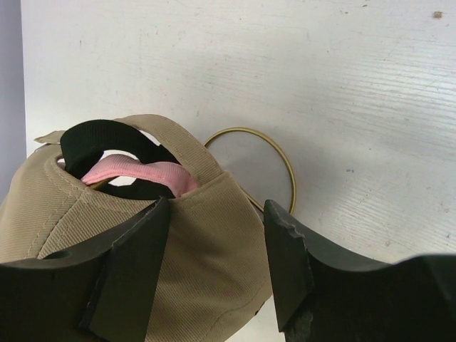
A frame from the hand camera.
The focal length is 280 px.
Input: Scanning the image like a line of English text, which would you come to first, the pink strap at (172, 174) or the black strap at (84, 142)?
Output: the black strap
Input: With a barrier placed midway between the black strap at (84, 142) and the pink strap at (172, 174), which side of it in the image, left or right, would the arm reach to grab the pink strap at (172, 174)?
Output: right
